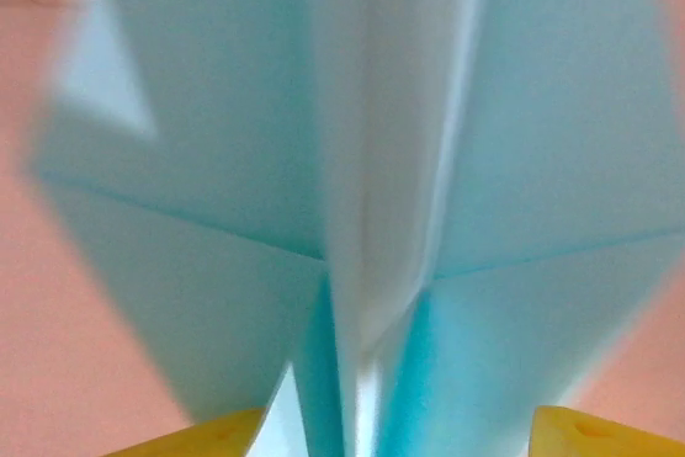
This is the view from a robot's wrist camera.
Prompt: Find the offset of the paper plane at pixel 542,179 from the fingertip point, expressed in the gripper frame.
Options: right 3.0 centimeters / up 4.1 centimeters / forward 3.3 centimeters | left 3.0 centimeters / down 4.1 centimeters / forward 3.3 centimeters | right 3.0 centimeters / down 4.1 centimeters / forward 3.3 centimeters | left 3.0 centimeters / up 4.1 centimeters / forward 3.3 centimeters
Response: right 3.0 centimeters / up 4.1 centimeters / forward 3.3 centimeters

